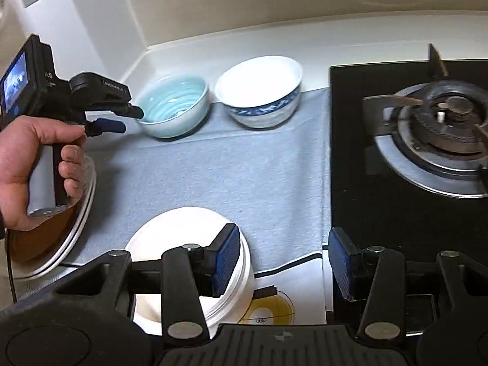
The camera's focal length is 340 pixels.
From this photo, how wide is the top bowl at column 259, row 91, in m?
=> 0.110 metres.
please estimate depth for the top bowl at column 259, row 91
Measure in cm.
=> 46.8 centimetres.
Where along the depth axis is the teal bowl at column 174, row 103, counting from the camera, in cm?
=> 49.5 centimetres.
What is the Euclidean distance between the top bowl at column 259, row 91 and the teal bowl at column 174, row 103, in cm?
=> 13.8 centimetres.
